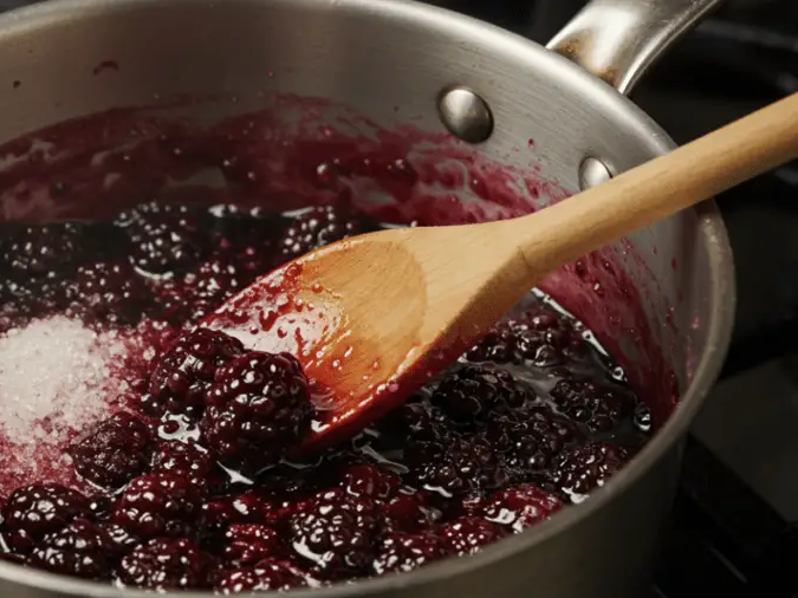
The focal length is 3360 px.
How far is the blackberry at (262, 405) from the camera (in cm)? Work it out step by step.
Opposite edges: (250, 350), (250, 474)
True span ≈ 2.1 cm
Span in the image = 474 − 350 = 124 px
Depth = focal length × true span / span in the image = 3360 × 2.1 / 124 = 56.9 cm
